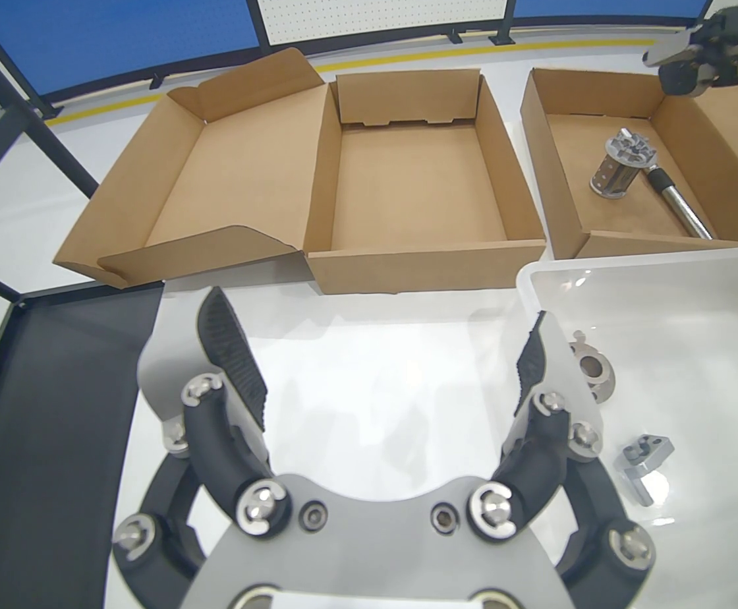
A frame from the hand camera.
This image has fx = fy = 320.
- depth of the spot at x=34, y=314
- 14.8 inches, roughly.
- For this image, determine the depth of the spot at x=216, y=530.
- Its depth is about 9.0 inches.
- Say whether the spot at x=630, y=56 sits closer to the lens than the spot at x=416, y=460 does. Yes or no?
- no
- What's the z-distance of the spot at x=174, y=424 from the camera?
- The camera is 3.4 inches from the spot at x=174, y=424.
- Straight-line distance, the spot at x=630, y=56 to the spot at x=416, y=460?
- Approximately 75.8 inches.
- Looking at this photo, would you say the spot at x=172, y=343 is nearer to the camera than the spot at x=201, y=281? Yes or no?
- yes
